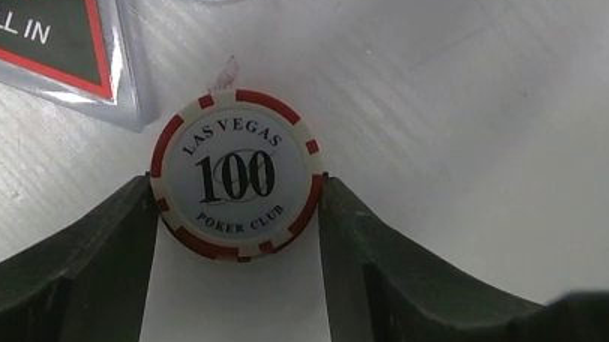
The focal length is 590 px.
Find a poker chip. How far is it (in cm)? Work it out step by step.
Location: (236, 161)
Edges: (150, 176), (321, 176)
Span in pixels = 321 − 150 = 171 px
Real span ≈ 4.2 cm
Depth = focal length × real span / span in pixels = 590 × 4.2 / 171 = 14.5 cm
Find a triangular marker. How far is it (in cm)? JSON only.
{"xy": [12, 0], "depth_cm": 13.4}
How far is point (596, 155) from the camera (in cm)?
15.6
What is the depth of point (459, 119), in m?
0.153
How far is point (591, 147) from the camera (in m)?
0.156
